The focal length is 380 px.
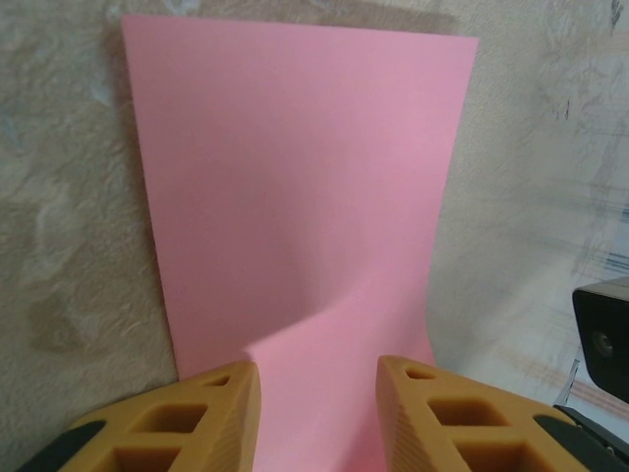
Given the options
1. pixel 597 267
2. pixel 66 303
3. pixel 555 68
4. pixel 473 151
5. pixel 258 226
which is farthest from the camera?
pixel 597 267

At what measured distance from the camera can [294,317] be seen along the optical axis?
0.100 metres

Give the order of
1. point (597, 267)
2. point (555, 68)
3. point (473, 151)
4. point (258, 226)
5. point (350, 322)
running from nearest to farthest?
1. point (258, 226)
2. point (350, 322)
3. point (473, 151)
4. point (555, 68)
5. point (597, 267)

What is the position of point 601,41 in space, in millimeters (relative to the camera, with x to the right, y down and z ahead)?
(172, -113, 224)

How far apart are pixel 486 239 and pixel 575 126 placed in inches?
4.67

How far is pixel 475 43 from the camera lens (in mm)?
124

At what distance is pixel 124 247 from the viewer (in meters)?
0.064

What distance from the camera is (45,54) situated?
50mm

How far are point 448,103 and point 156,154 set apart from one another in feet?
0.314

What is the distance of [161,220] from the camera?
2.64 inches

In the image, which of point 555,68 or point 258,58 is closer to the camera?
point 258,58

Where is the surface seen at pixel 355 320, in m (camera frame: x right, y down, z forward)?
(0.014, 0.027, 0.121)

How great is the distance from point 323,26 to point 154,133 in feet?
0.141

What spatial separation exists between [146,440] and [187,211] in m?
0.038

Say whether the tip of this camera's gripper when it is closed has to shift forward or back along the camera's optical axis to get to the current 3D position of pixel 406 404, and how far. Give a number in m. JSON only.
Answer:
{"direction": "back", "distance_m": 0.026}

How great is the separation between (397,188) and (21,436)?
10.2 centimetres

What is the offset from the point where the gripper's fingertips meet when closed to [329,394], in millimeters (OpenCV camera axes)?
(5, 18, 29)

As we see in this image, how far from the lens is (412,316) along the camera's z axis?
0.482ft

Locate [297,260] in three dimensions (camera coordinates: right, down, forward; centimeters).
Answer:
(-0.3, 0.7, 9.4)

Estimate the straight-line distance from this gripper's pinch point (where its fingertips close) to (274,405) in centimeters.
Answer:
2.0

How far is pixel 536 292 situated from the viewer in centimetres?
27.7

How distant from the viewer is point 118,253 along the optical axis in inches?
2.50

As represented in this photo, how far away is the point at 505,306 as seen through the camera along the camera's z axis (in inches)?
9.11

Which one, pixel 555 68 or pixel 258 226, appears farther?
pixel 555 68

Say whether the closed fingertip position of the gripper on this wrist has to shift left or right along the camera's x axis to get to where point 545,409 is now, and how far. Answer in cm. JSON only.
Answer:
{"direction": "right", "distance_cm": 4.0}

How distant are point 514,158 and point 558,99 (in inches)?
2.15

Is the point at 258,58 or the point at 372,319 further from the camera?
the point at 372,319
